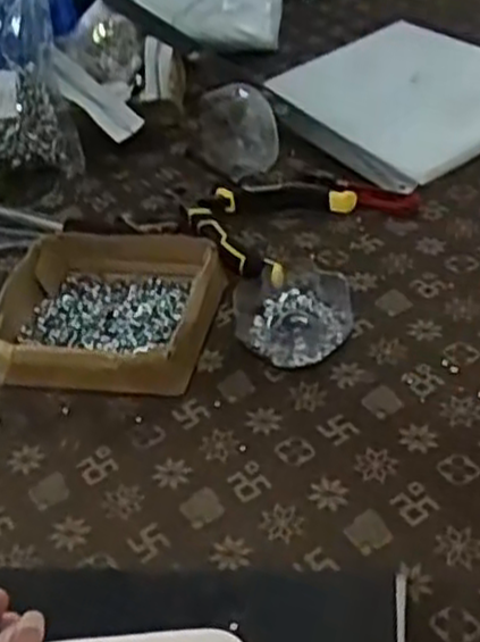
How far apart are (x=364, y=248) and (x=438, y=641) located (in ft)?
1.018

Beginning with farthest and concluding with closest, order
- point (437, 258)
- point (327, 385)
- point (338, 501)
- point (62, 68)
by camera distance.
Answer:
point (62, 68), point (437, 258), point (327, 385), point (338, 501)

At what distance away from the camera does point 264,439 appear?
0.500 meters

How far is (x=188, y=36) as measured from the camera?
861 millimetres

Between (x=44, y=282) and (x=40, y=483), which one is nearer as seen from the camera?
(x=40, y=483)

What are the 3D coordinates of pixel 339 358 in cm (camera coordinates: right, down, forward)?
(6.4, 2.4, 53.9)

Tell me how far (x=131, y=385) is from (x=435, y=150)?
1.427 ft

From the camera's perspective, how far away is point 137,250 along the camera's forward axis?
0.617 meters

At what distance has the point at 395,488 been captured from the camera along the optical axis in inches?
18.04

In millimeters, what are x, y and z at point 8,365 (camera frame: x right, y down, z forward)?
(-147, 28, 543)

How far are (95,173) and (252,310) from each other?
26.1 centimetres

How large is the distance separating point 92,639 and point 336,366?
0.725 feet

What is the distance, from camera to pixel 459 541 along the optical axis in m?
0.427

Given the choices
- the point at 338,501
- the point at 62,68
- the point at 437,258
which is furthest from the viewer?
the point at 62,68

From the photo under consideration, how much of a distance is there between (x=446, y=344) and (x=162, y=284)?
206 millimetres

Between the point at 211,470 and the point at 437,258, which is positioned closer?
the point at 211,470

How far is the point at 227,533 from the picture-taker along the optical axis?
454mm

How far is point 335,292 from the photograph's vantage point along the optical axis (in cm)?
57.4

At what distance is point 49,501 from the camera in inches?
19.19

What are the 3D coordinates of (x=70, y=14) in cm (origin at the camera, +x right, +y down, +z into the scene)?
(-17.6, -32.0, 89.1)

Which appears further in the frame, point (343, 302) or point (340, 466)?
point (343, 302)

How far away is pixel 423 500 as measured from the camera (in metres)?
0.449

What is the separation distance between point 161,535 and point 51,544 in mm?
61
